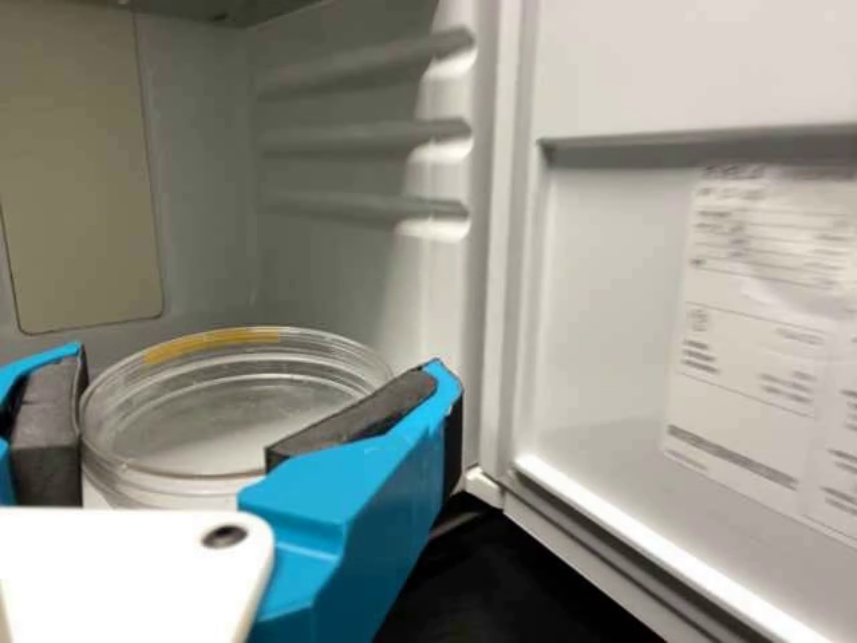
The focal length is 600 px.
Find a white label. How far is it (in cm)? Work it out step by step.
Pixel: (763, 371)
Opposite edges: (759, 165), (759, 500)
Apparent size = 500 − 165 = 335 px
Physical size ≈ 12.3 cm
Distance = focal length × physical size ÷ apparent size = 600 × 12.3 ÷ 335 = 22.0 cm
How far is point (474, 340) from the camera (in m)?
0.359
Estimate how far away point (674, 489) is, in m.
0.262
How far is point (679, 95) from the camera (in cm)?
23.0
